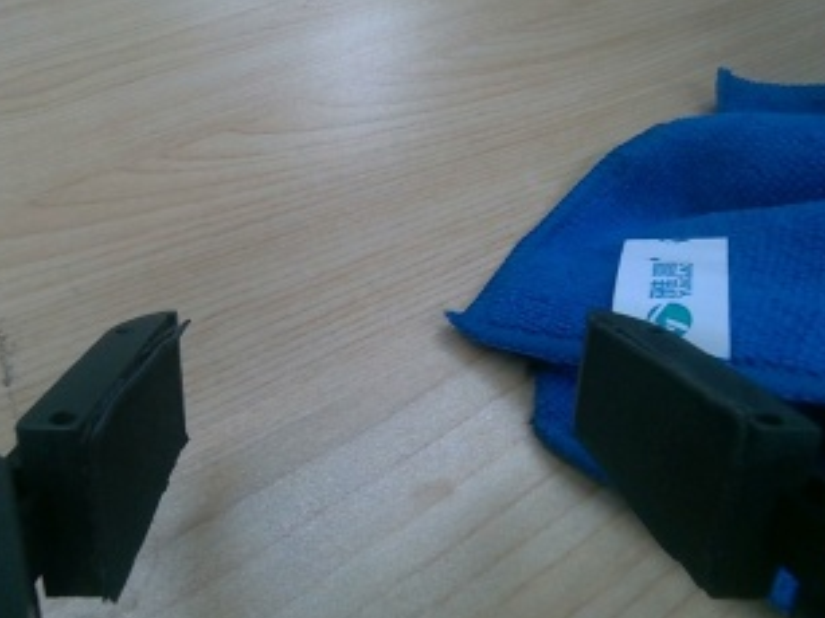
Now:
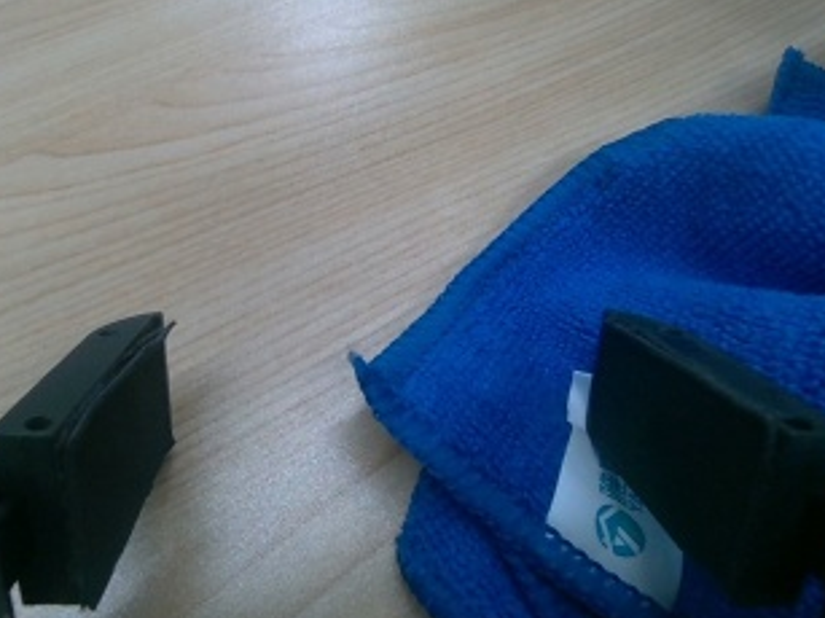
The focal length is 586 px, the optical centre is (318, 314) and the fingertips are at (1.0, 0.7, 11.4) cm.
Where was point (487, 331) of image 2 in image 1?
[549, 272]
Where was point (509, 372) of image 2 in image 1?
[574, 281]
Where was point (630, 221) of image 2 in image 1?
[642, 196]
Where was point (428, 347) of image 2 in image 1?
[508, 282]
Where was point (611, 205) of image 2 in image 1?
[627, 186]
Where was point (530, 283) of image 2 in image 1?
[577, 240]
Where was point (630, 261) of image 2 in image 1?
[646, 223]
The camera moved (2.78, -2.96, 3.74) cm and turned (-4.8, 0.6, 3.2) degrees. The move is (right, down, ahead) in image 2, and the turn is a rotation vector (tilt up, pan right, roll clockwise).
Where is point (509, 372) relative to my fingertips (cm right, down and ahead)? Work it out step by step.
Same point in image 1: (574, 281)
Lens distortion: small
Without the rotation = (574, 281) rotated by (4.8, -0.6, -3.2) degrees = (565, 217)
Disparity in y = 217 - 372 = -155 px
Pixels from centre = 217 - 314 = -97 px
Depth = (focal length * move down - pixels from centre * move ahead) / disparity = (586 * (-2.96) - (-97) * 3.74) / (-155) = (-1734.56 - (-362.78)) / (-155) = -1371.78 / (-155) = 8.9 cm
Right of the camera = (x - centre x) * depth / focal length = (509 - 318) * 8.9 / 586 = 2.9 cm
Down from the camera = (y - centre y) * depth / focal length = (372 - 314) * 8.9 / 586 = 0.9 cm
Offset = (right, down, depth) - fingertips = (2.9, 0.9, 8.9) - (1.0, 0.7, 11.4) = (1.9, 0.2, -2.5) cm
Between the fingers? yes
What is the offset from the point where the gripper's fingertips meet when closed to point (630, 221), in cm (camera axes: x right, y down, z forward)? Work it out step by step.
Same point in image 1: (642, 196)
Lens distortion: small
Without the rotation = (642, 196) rotated by (4.8, -0.6, -3.2) degrees = (632, 127)
Disparity in y = 127 - 221 = -94 px
Pixels from centre = 127 - 314 = -187 px
Depth = (focal length * move down - pixels from centre * move ahead) / disparity = (586 * (-2.96) - (-187) * 3.74) / (-94) = (-1734.56 - (-699.38)) / (-94) = -1035.18 / (-94) = 11.0 cm
Right of the camera = (x - centre x) * depth / focal length = (630 - 318) * 11.0 / 586 = 5.9 cm
Down from the camera = (y - centre y) * depth / focal length = (221 - 314) * 11.0 / 586 = -1.7 cm
Offset = (right, down, depth) - fingertips = (5.9, -1.7, 11.0) - (1.0, 0.7, 11.4) = (4.9, -2.4, -0.4) cm
Between the fingers? no
